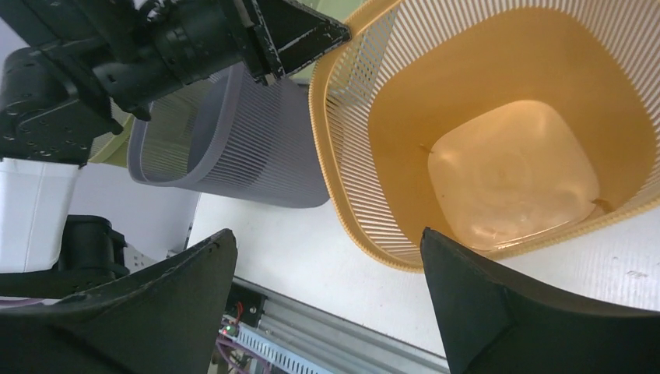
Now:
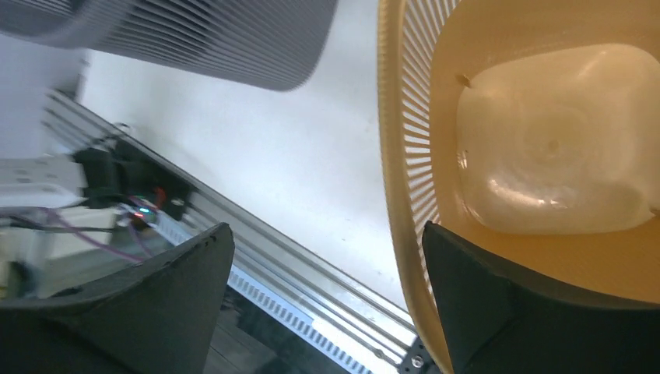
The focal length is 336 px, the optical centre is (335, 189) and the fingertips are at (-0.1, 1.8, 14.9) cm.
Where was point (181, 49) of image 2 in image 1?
[245, 176]
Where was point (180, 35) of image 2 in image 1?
[243, 168]
